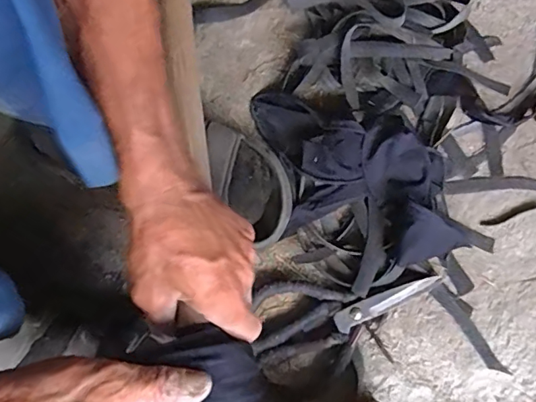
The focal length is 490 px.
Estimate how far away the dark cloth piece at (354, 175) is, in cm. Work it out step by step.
Edge pixels: (252, 99), (465, 244)
Real size ≈ 26.5 cm
Size in pixels = √((465 − 252)² + (244 − 99)²) = 258 px
Depth = focal length × real size / size in pixels = 490 × 26.5 / 258 = 50.3 cm
